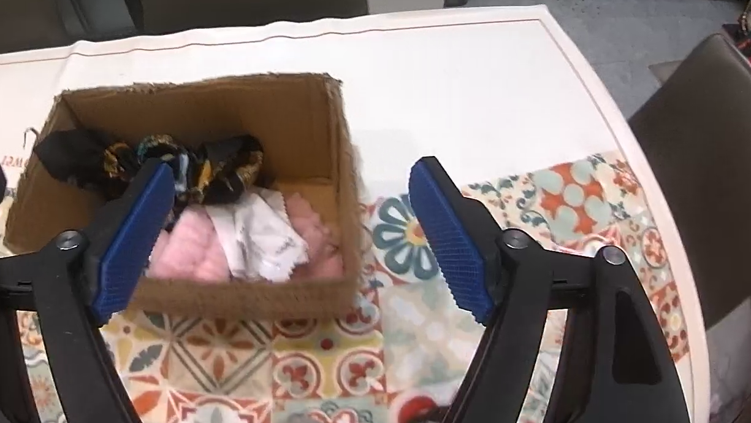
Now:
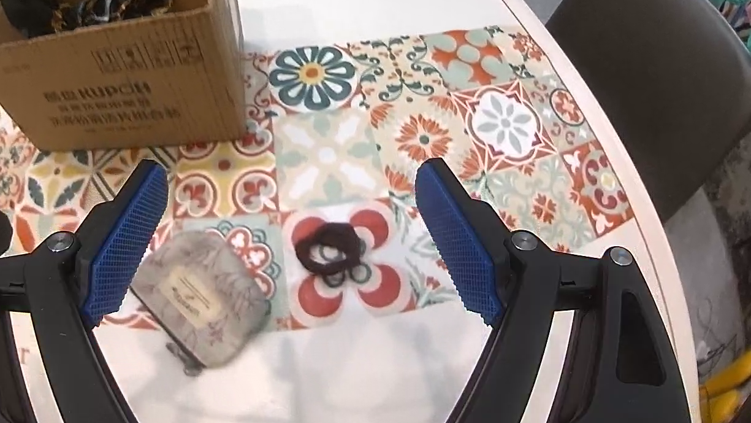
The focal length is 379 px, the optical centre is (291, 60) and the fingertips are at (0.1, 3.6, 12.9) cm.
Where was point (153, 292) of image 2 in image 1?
out of view
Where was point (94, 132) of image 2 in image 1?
[170, 295]
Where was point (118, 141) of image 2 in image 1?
[200, 309]
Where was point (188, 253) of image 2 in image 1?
out of view
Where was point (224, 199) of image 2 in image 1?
[329, 381]
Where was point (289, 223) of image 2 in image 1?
[395, 403]
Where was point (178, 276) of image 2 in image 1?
out of view
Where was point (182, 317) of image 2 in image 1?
out of view
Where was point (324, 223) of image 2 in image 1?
[431, 403]
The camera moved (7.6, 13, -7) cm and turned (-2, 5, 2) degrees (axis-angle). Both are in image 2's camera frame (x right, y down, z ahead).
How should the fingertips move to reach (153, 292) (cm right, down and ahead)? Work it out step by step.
Match in image 1: out of view, so can't triangulate
Estimated depth ≈ 23.2 cm
Right of the camera ≈ -10.3 cm
Down from the camera ≈ 17.4 cm
Offset = (right, down, depth) - fingertips = (-10.3, 17.4, 23.2) - (0.1, 3.6, 12.9) = (-10.4, 13.8, 10.3) cm
Is that point where the fingertips would close? no
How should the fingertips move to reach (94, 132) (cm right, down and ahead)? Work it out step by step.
Match in image 1: (170, 295)
Lens distortion: too large to triangulate
Estimated depth ≈ 31.4 cm
Right of the camera ≈ -18.3 cm
Down from the camera ≈ 6.8 cm
Offset = (right, down, depth) - fingertips = (-18.3, 6.8, 31.4) - (0.1, 3.6, 12.9) = (-18.4, 3.2, 18.5) cm
Is that point where the fingertips would close? no
